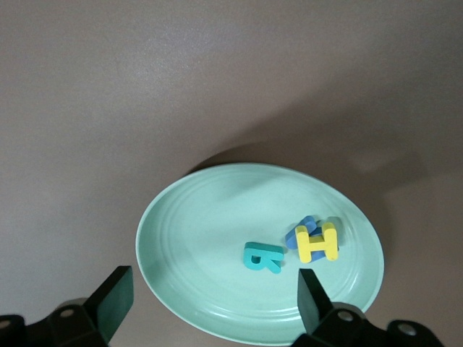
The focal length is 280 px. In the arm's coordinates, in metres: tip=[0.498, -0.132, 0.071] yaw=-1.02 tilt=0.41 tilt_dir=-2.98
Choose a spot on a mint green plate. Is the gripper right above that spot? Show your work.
Mint green plate: pixel (210, 238)
Spot straight below the gripper: (235, 211)
Error right in the picture ~ -0.023 m
Error up in the picture ~ -0.032 m
Picture right, in the arm's axes = (cos(yaw), sin(yaw)) = (cos(-1.02), sin(-1.02)) = (0.523, -0.852)
Picture up, in the arm's axes = (-sin(yaw), cos(yaw)) = (0.852, 0.523)
Move = error right * picture right + error up * picture up = -0.023 * (0.523, -0.852) + (-0.032) * (0.852, 0.523) = (-0.039, 0.003) m
New position = tip + move = (0.498, -0.132) + (-0.039, 0.003) = (0.459, -0.129) m
Length of the move = sqrt((-0.039)**2 + 0.003**2) = 0.039 m
Lined up (within 0.02 m)? 0.039 >= 0.02, so no
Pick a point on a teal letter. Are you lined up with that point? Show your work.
Teal letter: pixel (263, 257)
Spot straight below the gripper: (235, 211)
Error right in the picture ~ 0.025 m
Error up in the picture ~ -0.039 m
Picture right, in the arm's axes = (cos(yaw), sin(yaw)) = (cos(-1.02), sin(-1.02)) = (0.523, -0.852)
Picture up, in the arm's axes = (-sin(yaw), cos(yaw)) = (0.852, 0.523)
Move = error right * picture right + error up * picture up = 0.025 * (0.523, -0.852) + (-0.039) * (0.852, 0.523) = (-0.020, -0.042) m
New position = tip + move = (0.498, -0.132) + (-0.020, -0.042) = (0.478, -0.174) m
Length of the move = sqrt((-0.020)**2 + (-0.042)**2) = 0.047 m
Lined up (within 0.02 m)? 0.047 >= 0.02, so no
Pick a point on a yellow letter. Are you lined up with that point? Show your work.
Yellow letter: pixel (317, 242)
Spot straight below the gripper: (235, 211)
Error right in the picture ~ 0.065 m
Error up in the picture ~ -0.011 m
Picture right, in the arm's axes = (cos(yaw), sin(yaw)) = (cos(-1.02), sin(-1.02)) = (0.523, -0.852)
Picture up, in the arm's axes = (-sin(yaw), cos(yaw)) = (0.852, 0.523)
Move = error right * picture right + error up * picture up = 0.065 * (0.523, -0.852) + (-0.011) * (0.852, 0.523) = (0.025, -0.061) m
New position = tip + move = (0.498, -0.132) + (0.025, -0.061) = (0.523, -0.193) m
Length of the move = sqrt(0.025**2 + (-0.061)**2) = 0.066 m
Lined up (within 0.02 m)? 0.066 >= 0.02, so no
